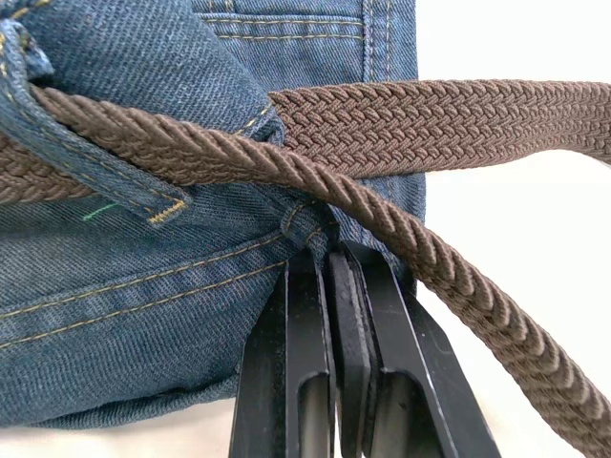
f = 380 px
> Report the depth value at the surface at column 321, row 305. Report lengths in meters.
0.07 m.
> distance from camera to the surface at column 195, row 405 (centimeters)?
10 cm.
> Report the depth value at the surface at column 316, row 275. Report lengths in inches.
3 in.
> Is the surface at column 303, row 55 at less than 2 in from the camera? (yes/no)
No.
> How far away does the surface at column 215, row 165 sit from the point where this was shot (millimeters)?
74 mm.
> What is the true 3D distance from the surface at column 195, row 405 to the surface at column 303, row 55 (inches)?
4 in.
